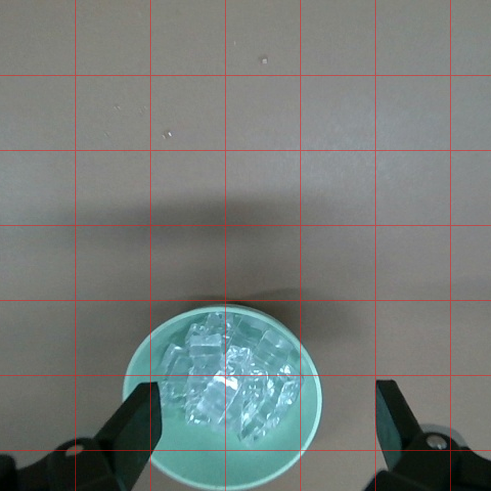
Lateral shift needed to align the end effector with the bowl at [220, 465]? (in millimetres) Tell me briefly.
43 mm left.
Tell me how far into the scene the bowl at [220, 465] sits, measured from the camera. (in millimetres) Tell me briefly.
Depth: 293 mm.
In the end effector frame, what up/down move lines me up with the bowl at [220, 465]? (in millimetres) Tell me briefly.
The bowl at [220, 465] is 118 mm down.
